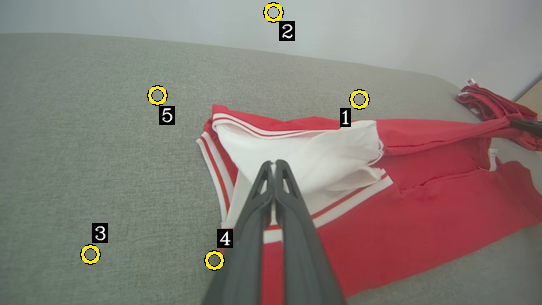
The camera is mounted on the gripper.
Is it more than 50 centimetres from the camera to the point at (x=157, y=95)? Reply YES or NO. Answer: NO
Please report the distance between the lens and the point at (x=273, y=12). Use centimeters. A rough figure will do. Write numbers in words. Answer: fifty centimetres
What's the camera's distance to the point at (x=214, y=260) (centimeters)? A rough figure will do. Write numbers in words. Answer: fifteen centimetres
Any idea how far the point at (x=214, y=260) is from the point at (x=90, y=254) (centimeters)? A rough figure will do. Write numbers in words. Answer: eight centimetres
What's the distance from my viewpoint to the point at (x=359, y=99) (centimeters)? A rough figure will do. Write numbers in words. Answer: thirty-three centimetres
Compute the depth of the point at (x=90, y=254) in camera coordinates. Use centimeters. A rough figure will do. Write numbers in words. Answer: thirteen centimetres
